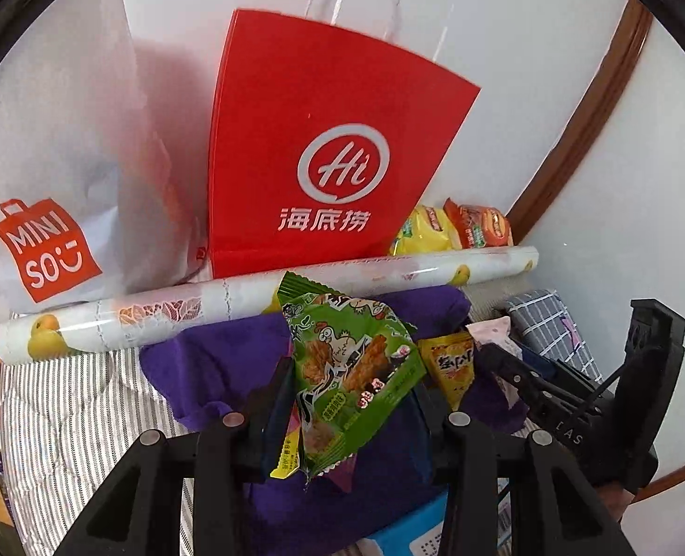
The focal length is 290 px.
Q: What's the z-distance of pixel (585, 221) from the camera?
A: approx. 0.489m
Q: Need depth of the patterned paper roll located at (209, 303) from the camera.
A: approx. 0.225m
Q: Can you tell how far the yellow packet located at (450, 364) is from the camera?
A: approx. 0.279m
Q: How far is it from pixel (264, 505) over to the green chicken snack packet located at (351, 364)?
A: approx. 0.180m
Q: Estimate the real-world distance between the red paper bag located at (322, 154) and the purple cloth located at (218, 359).
A: approx. 0.199m
Q: need distance the yellow packet located at (450, 364) to the patterned paper roll located at (209, 303)
A: approx. 0.244m
